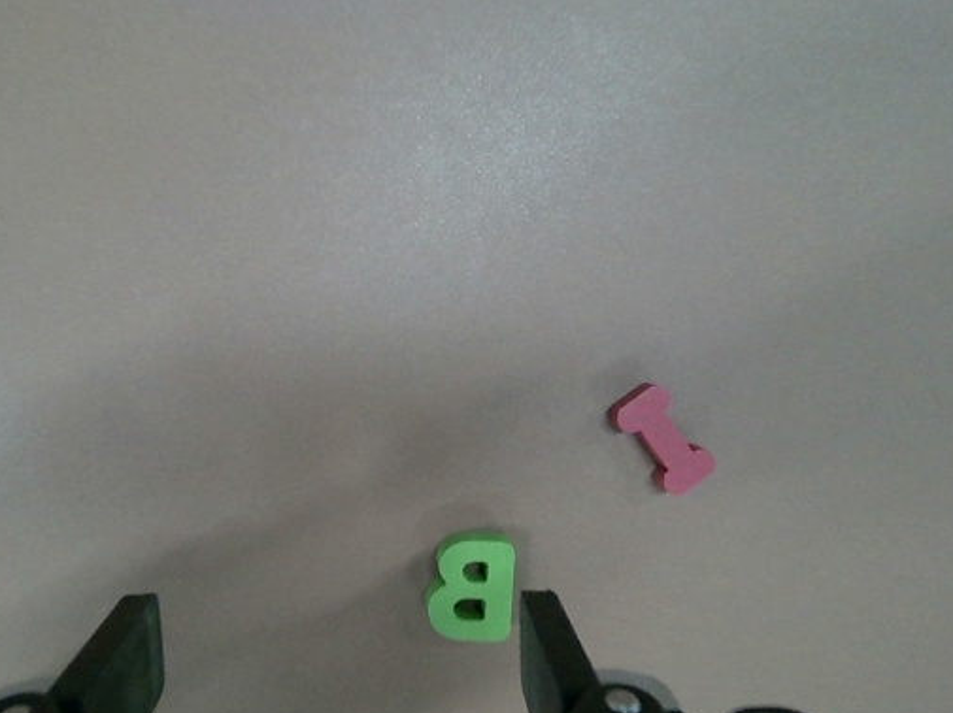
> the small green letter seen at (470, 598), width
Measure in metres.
About 0.024 m, judging by the image.
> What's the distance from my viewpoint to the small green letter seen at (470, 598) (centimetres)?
About 21.5 cm.
